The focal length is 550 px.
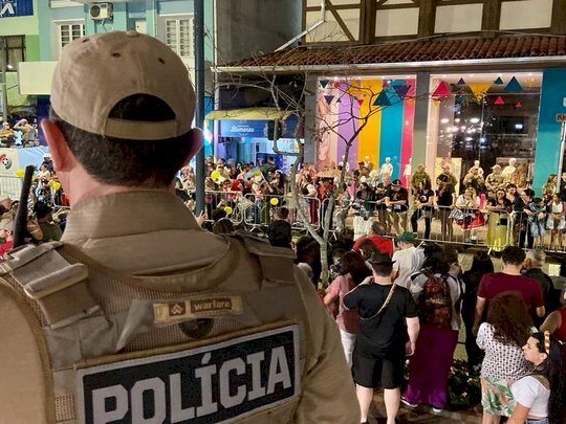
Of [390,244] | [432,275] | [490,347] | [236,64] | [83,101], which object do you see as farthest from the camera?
[236,64]

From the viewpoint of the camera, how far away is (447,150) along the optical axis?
620 inches

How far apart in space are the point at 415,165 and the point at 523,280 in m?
10.8

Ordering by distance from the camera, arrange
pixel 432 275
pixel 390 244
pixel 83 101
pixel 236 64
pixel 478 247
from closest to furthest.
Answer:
pixel 83 101 → pixel 432 275 → pixel 390 244 → pixel 478 247 → pixel 236 64

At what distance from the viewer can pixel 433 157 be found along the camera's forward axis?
1543 cm

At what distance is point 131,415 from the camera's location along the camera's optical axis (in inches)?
42.9

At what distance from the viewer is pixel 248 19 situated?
19619 mm

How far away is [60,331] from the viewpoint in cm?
101

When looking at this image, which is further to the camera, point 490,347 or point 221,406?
point 490,347

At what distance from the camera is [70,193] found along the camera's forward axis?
1.25m

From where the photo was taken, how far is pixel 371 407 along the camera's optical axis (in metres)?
5.21

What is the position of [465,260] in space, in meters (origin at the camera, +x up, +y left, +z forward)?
(-0.92, -3.50, 10.38)

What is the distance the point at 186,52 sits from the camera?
19.3m

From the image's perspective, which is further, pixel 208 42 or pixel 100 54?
pixel 208 42

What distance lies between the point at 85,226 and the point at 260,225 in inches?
444

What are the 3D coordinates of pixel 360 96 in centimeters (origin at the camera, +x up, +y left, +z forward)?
(330, -221, 1567)

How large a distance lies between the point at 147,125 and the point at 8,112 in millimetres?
25143

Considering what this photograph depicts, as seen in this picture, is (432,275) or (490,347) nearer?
(490,347)

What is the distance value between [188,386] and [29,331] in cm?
34

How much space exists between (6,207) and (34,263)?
7.55 m

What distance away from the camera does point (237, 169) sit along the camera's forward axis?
1662 cm

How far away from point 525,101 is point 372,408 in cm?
1215

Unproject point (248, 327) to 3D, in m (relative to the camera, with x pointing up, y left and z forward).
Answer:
(-0.26, 0.08, 1.25)
